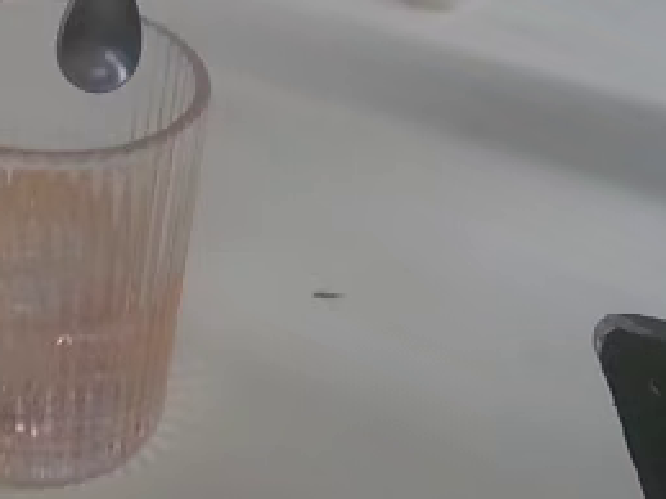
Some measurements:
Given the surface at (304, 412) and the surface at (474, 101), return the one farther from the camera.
The surface at (474, 101).
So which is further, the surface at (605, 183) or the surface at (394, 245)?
The surface at (605, 183).
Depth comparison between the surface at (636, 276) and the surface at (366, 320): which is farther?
The surface at (636, 276).
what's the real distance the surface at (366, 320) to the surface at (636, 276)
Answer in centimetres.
9.9 cm.
